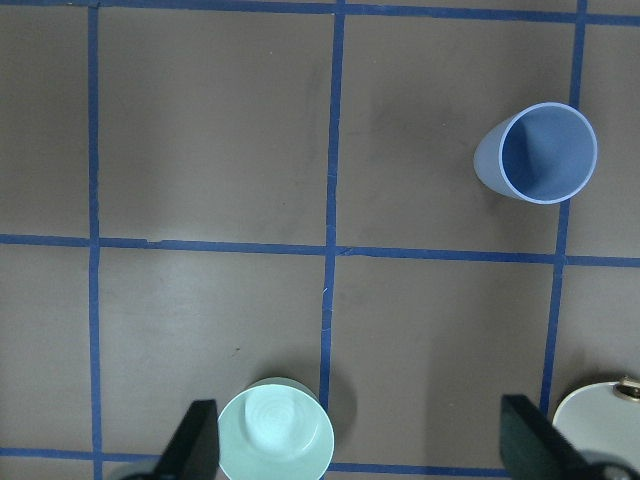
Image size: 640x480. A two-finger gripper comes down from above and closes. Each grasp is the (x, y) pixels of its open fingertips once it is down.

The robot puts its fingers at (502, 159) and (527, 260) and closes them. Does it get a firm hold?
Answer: No

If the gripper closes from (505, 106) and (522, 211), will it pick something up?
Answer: Yes

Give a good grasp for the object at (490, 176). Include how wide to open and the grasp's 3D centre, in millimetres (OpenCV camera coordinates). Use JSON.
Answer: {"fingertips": [[529, 101], [539, 209]], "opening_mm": 90, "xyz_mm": [178, -70, 390]}

